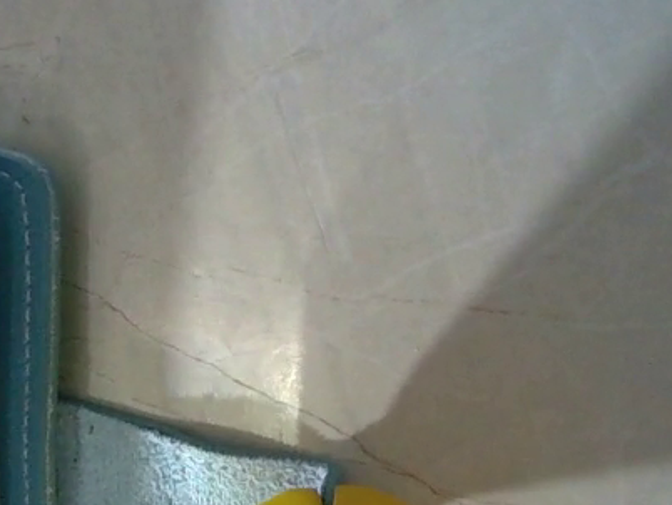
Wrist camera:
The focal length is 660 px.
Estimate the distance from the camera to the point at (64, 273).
9.8 centimeters
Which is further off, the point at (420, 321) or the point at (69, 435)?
The point at (69, 435)
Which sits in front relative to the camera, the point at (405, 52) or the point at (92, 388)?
The point at (405, 52)
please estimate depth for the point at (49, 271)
9.2 centimeters
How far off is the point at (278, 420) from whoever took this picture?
9.5 centimeters
